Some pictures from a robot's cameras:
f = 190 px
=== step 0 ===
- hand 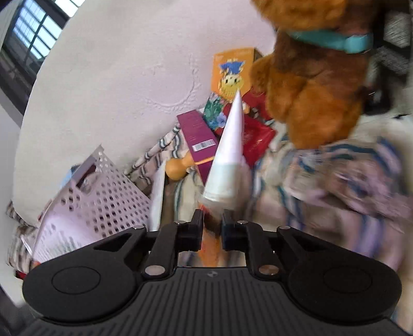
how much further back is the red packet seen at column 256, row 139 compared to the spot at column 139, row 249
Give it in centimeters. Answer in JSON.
{"answer_cm": 16.4}
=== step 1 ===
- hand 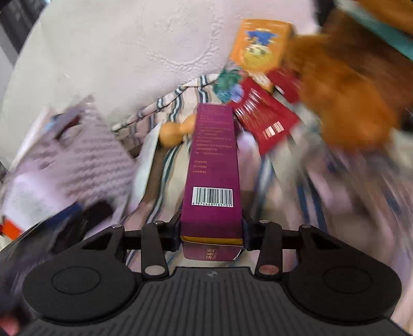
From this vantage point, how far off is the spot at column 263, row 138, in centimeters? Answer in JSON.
{"answer_cm": 18.8}
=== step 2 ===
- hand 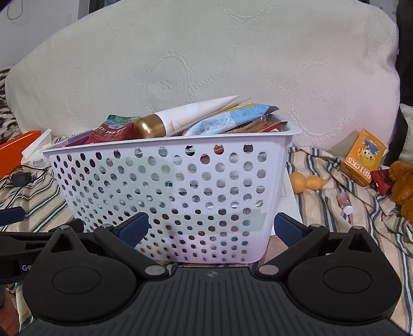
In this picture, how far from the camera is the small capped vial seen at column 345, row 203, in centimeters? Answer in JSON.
{"answer_cm": 28.3}
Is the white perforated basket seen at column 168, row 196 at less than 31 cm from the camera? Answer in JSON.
{"answer": true}
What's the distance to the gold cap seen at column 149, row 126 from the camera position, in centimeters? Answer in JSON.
{"answer_cm": 20.9}
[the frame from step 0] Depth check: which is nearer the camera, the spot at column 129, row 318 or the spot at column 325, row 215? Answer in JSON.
{"answer": "spot at column 129, row 318"}
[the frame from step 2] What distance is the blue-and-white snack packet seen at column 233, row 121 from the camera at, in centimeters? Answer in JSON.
{"answer_cm": 22.2}
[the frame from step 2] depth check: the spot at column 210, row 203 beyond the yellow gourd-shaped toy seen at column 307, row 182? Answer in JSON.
{"answer": false}
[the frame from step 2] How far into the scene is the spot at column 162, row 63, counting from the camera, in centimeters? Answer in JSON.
{"answer_cm": 44.6}
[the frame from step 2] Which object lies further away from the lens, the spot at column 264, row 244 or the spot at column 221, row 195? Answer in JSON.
{"answer": "spot at column 264, row 244"}
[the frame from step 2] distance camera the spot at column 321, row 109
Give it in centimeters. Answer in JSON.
{"answer_cm": 38.1}
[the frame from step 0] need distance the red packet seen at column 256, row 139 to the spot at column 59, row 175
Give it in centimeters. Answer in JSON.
{"answer_cm": 76.3}
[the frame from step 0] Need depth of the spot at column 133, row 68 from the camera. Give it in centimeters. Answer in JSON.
{"answer_cm": 36.9}
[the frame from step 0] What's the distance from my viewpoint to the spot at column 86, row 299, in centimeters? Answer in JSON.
{"answer_cm": 3.9}
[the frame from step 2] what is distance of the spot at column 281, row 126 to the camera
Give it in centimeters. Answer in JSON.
{"answer_cm": 17.0}
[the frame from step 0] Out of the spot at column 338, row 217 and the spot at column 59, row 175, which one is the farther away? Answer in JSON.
{"answer": "spot at column 59, row 175"}
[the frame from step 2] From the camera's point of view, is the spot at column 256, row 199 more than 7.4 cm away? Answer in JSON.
{"answer": true}
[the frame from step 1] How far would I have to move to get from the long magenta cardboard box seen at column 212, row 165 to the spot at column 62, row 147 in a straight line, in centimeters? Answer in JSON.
{"answer_cm": 18.5}
